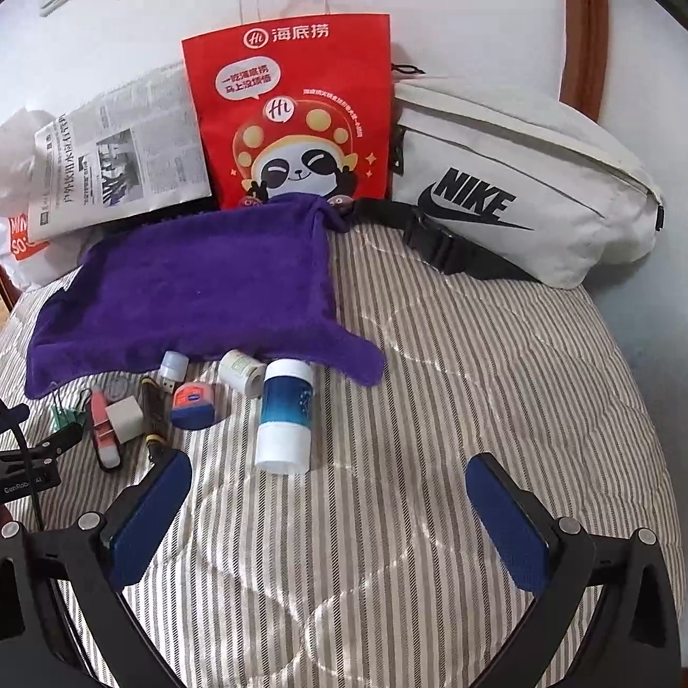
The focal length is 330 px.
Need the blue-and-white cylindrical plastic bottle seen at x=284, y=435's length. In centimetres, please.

It's about 8.0 cm long.

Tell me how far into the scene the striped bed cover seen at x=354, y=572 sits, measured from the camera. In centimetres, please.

I'd estimate 17.3 cm.

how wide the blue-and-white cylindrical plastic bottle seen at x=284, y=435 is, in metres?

Close to 0.033 m.

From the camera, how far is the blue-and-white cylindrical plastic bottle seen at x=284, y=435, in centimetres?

The camera is 19.9 cm from the blue-and-white cylindrical plastic bottle seen at x=284, y=435.

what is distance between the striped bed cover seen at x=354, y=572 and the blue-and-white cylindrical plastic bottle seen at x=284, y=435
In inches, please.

roughly 3.9 in

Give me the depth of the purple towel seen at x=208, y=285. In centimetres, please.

It's 33.1 cm away.

